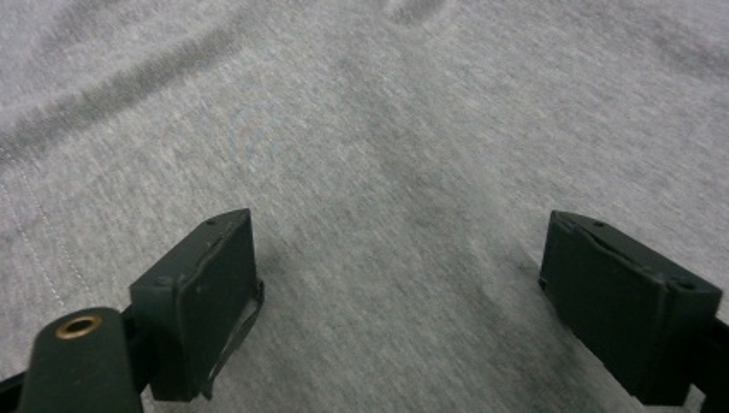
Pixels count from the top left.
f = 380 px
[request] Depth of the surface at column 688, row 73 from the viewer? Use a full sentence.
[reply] The estimated depth of the surface at column 688, row 73 from the camera is 14 cm.
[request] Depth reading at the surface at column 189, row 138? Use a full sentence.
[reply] The camera sees the surface at column 189, row 138 at a depth of 12 cm.
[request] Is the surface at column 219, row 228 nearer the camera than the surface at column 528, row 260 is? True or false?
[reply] True
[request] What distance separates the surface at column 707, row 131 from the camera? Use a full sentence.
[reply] Along the camera's viewing axis, the surface at column 707, row 131 is 13 cm out.
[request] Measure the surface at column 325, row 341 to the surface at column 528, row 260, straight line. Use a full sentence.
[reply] distance from the surface at column 325, row 341 to the surface at column 528, row 260 is roughly 6 cm
